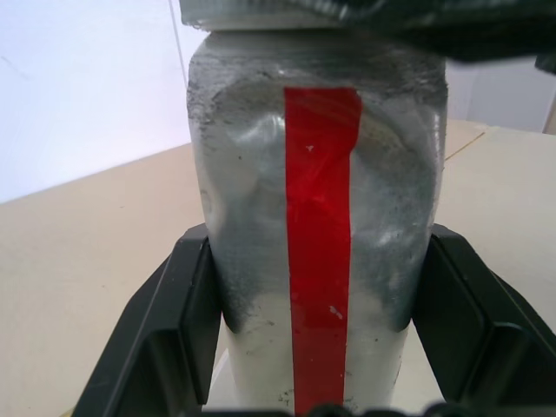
Prompt: Out of the point at (x=360, y=112) and the point at (x=32, y=60), which is closer in?
Response: point at (x=360, y=112)

Prompt: Length of the straight line joining the small silvery-grey cylindrical jar at pixel (x=318, y=243) and the point at (x=20, y=373), in cm?
Response: 27.5

Prompt: Of the point at (x=20, y=373) and the point at (x=228, y=182), which one is farther from the camera?
Response: point at (x=20, y=373)

Prompt: Tell me the distance from the viewpoint to the small silvery-grey cylindrical jar at pixel (x=318, y=243). Use cm.
Response: 6.3

Prompt: Is the camera more than 3.5 centimeters away from the point at (x=234, y=254)? True or false?
Response: True.

Prompt: Any idea how far the point at (x=467, y=356) is from the point at (x=360, y=112), in cm?
Response: 5.0

Prompt: Depth to the point at (x=301, y=309), please. Use cm.
Response: 7.1

